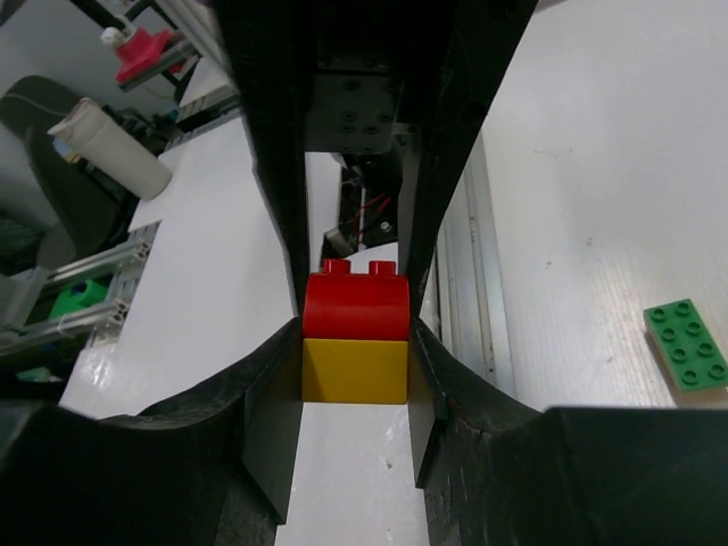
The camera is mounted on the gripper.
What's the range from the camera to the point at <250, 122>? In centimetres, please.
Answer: About 13.4 cm
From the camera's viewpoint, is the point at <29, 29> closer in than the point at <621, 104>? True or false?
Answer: False
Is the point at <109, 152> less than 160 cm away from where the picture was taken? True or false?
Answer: True
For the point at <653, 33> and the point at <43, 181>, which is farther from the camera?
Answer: The point at <43, 181>
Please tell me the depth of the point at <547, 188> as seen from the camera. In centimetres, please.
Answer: About 45.8 cm
